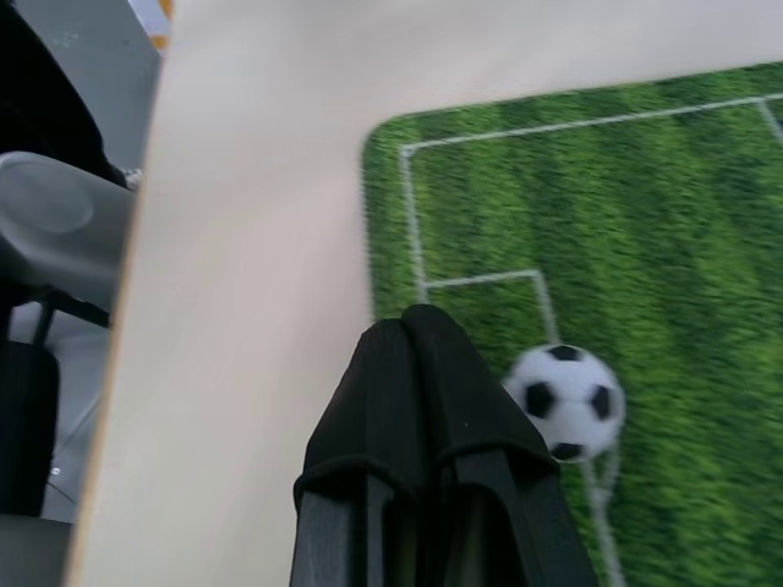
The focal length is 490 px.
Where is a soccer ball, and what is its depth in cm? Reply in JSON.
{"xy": [567, 390], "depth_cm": 9.6}
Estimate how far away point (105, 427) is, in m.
0.118
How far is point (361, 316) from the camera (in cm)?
12.5
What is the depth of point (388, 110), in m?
0.155
